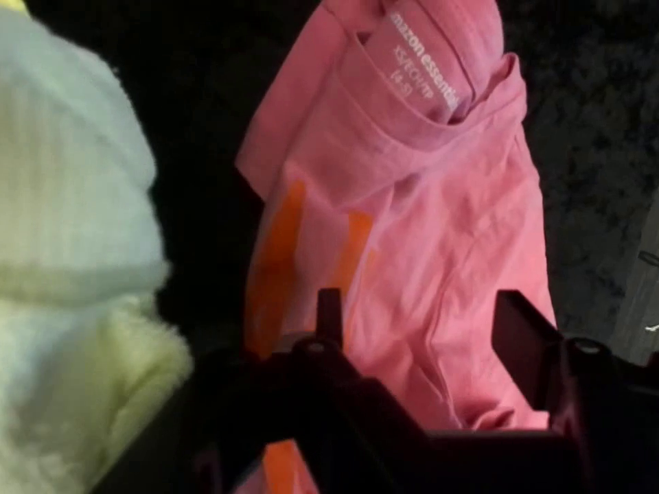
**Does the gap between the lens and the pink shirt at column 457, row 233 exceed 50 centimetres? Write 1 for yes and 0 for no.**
0

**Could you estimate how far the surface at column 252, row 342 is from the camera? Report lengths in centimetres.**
Roughly 18.7 centimetres from the viewpoint.

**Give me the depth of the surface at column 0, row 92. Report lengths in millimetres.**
The camera is 103 millimetres from the surface at column 0, row 92.

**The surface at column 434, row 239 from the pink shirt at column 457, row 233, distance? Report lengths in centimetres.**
Roughly 1.5 centimetres.

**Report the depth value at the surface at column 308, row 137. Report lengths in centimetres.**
That's 18.2 centimetres.

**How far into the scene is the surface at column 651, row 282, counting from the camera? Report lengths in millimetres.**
It's 1560 millimetres away.

